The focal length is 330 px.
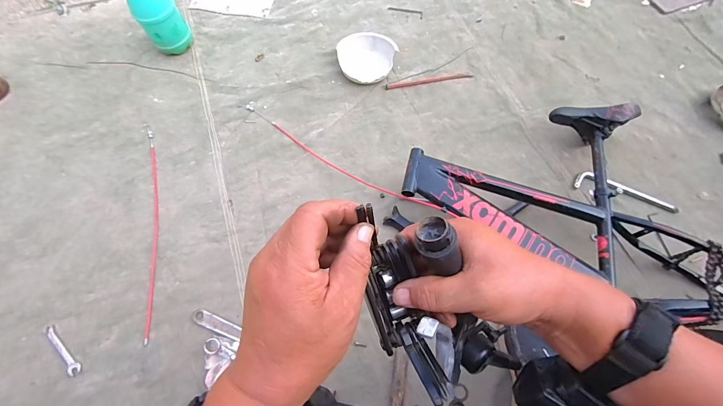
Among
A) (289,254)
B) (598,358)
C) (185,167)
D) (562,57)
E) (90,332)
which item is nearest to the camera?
(289,254)

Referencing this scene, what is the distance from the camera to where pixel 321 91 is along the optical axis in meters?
1.023

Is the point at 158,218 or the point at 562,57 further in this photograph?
the point at 562,57

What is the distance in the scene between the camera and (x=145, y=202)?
0.876m

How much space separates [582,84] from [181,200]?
124.4cm

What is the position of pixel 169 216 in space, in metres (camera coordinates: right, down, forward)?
(-0.492, 0.034, 0.857)

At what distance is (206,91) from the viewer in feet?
3.343

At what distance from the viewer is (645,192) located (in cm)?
88.3

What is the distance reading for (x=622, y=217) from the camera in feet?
2.450

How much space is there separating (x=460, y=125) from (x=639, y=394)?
83.7 centimetres

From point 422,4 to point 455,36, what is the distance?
0.600 ft

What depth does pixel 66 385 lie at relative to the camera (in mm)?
699

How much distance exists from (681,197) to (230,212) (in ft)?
3.839

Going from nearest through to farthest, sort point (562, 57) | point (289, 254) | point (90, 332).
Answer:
1. point (289, 254)
2. point (90, 332)
3. point (562, 57)

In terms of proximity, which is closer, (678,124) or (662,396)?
(662,396)

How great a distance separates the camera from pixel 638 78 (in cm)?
105.8

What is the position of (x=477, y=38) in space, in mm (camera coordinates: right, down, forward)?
(391, -554, 1125)

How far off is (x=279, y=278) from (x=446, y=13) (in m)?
1.259

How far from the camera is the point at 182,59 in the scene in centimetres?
106.8

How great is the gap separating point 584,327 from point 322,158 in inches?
30.79

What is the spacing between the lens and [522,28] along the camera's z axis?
1162mm

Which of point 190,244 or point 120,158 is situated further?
point 120,158

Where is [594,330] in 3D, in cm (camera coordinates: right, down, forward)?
(15.9, 8.7, 22.8)
